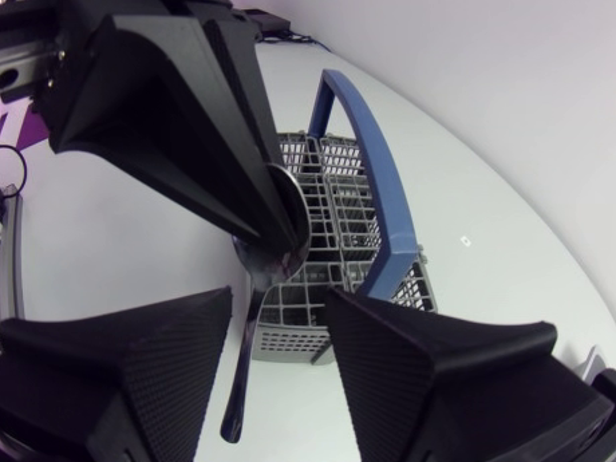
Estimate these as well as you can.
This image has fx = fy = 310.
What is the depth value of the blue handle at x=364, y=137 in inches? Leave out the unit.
6.9
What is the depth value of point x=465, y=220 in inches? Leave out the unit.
18.6
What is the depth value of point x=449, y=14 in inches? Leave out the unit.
19.8
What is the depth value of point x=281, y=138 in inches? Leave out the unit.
12.7
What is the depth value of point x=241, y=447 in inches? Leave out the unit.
9.2
